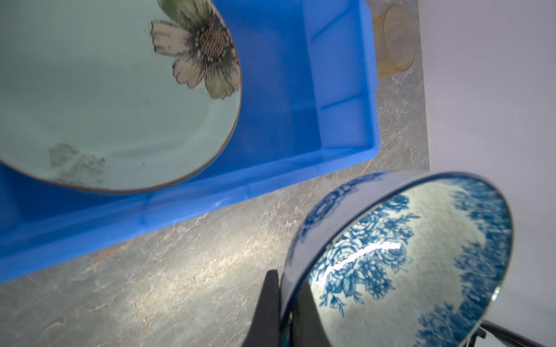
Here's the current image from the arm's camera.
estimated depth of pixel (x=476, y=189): 3 inches
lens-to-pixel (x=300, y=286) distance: 3 inches
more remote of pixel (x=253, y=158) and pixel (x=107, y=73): pixel (x=253, y=158)
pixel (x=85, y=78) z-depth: 6 inches
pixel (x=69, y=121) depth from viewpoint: 6 inches
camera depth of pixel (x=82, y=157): 6 inches
